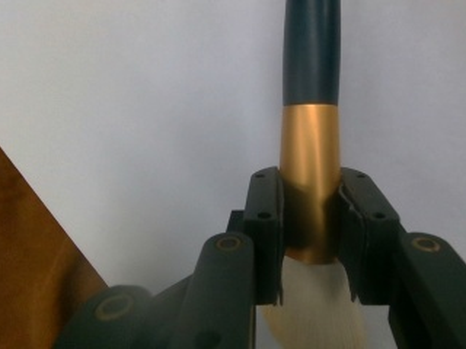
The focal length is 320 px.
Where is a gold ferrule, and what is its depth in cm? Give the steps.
Location: (310, 173)
Endpoints: (310, 105), (310, 262)
Apparent span = 262 − 105 = 157 px
Actual span ≈ 3.9 cm
Distance = focal length × actual span / apparent span = 320 × 3.9 / 157 = 7.9 cm
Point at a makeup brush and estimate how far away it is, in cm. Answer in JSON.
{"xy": [316, 319], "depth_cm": 8.0}
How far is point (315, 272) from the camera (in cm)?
8.1
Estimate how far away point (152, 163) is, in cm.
13.8
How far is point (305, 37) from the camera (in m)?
0.08
